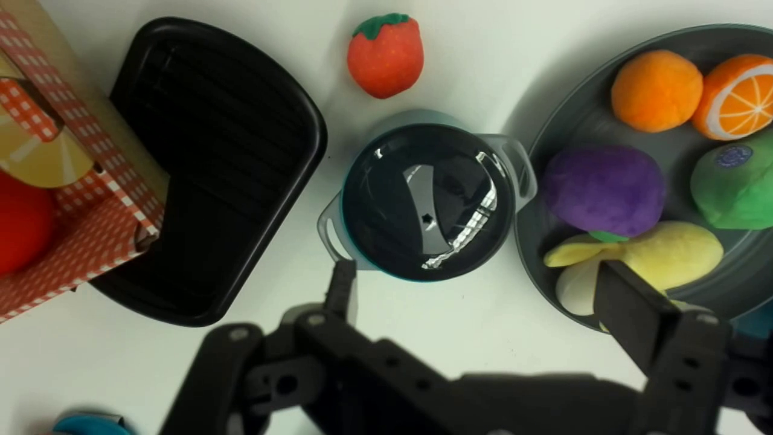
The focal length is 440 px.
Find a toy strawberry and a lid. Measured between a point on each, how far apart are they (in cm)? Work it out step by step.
Toy strawberry: at (386, 58), depth ≈ 29.5 cm
Lid: at (393, 206), depth ≈ 28.8 cm
Gap in the image plane ≈ 9.9 cm
Depth gap = 29.5 - 28.8 = 0.7 cm
Distance = sqrt(gap in the image plane^2 + depth gap^2) = sqrt(9.9^2 + 0.7^2) = 9.9 cm
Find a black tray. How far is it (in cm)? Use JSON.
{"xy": [241, 241], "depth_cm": 40.0}
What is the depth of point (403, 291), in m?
0.418
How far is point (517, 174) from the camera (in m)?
0.289
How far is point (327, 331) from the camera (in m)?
0.111
